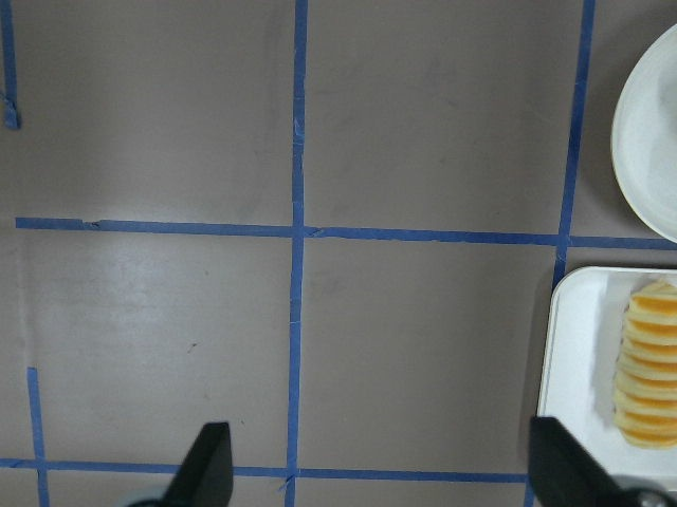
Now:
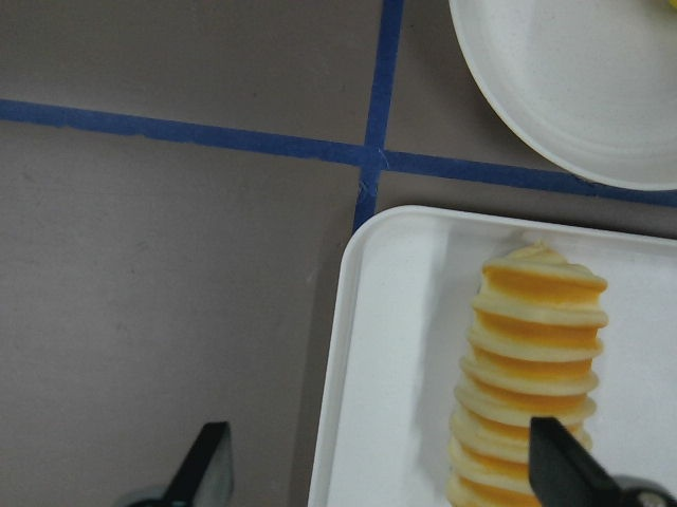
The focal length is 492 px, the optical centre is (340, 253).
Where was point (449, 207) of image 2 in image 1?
[606, 263]
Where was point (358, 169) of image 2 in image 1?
[555, 247]
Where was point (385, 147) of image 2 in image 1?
[570, 234]
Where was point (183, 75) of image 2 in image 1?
[459, 207]
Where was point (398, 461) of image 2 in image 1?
[582, 409]
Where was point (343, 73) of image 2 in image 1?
[546, 197]
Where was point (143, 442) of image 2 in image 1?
[434, 411]
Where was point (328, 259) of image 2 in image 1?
[539, 298]
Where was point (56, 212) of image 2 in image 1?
[387, 286]
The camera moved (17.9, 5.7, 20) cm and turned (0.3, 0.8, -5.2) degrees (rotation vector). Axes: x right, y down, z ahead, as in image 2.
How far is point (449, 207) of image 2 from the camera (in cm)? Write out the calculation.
In image 1: (606, 263)
Lens distortion: small
With the camera's turn undone = (606, 263) rotated by (-0.3, -0.8, 5.2) degrees = (595, 289)
Parallax in x = 595 - 449 = 146 px
Pixels from centre = 595 - 340 = 255 px
Depth = (focal length × move right - pixels from centre × move ahead) / parallax = (492 × 17.9 - 255 × 20) / 146 = (8806.8 - 5100) / 146 = 3706.8 / 146 = 25.4 cm
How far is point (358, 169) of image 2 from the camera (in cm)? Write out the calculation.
In image 1: (555, 247)
Lens distortion: small
With the camera's turn undone = (555, 247) rotated by (-0.3, -0.8, 5.2) degrees = (546, 269)
Parallax in x = 546 - 358 = 188 px
Pixels from centre = 546 - 340 = 206 px
Depth = (focal length × move right - pixels from centre × move ahead) / parallax = (492 × 17.9 - 206 × 20) / 188 = (8806.8 - 4120) / 188 = 4686.8 / 188 = 24.9 cm
